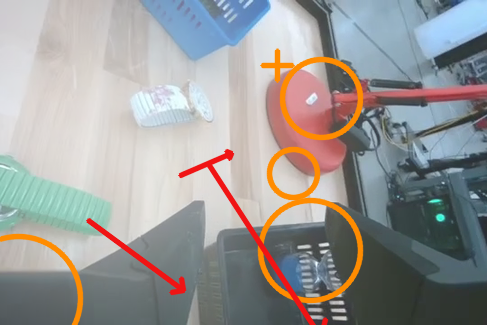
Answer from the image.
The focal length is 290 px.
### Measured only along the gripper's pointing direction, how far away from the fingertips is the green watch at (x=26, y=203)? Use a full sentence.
Along where the gripper points, the separation between its tips and the green watch at (x=26, y=203) is 35 mm.

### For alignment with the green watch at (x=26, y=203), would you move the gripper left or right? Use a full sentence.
Aligning the TCP with the green watch at (x=26, y=203) requires a shift to the left.

